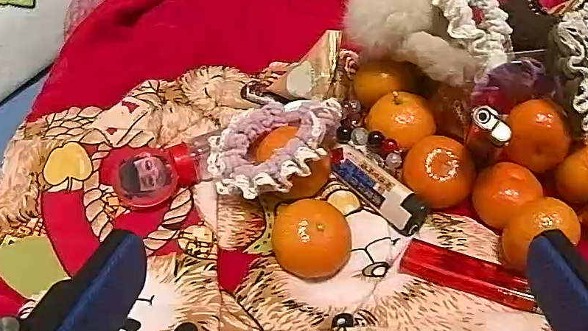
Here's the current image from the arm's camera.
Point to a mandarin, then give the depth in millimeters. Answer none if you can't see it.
(x=310, y=237), 194 millimeters
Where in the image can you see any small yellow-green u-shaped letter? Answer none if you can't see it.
none
